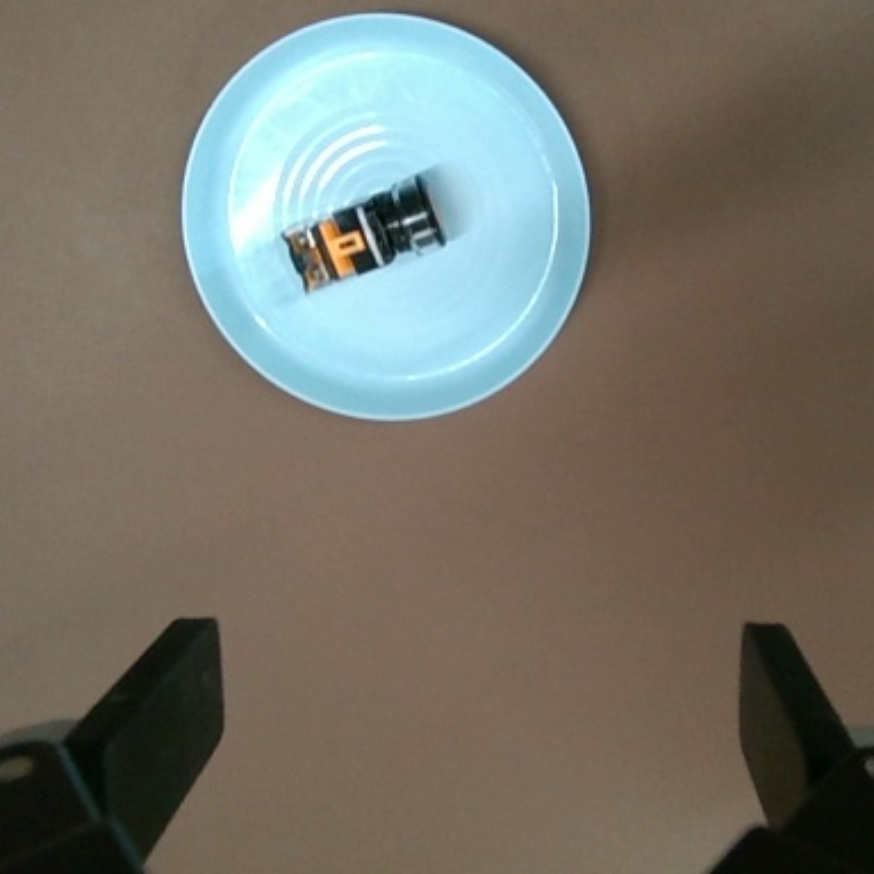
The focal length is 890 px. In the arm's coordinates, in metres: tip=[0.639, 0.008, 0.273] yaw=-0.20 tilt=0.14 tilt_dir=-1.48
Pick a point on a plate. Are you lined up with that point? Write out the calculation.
Plate: pixel (365, 101)
Spot straight below the gripper: (493, 345)
Gap right in the image ≈ -0.055 m
Gap up in the image ≈ 0.115 m
Image right, in the arm's axes = (cos(yaw), sin(yaw)) = (cos(-0.20), sin(-0.20)) = (0.980, -0.199)
Image up, in the arm's axes = (-sin(yaw), cos(yaw)) = (0.199, 0.980)
Move = gap right · image right + gap up · image up = -0.055 · (0.980, -0.199) + 0.115 · (0.199, 0.980) = (-0.031, 0.124) m
New position = tip + move = (0.639, 0.008) + (-0.031, 0.124) = (0.608, 0.132) m
Distance to move = √((-0.031)² + 0.124²) = 0.128 m
Lined up (within 0.02 m)? 0.128 ≥ 0.02, so no
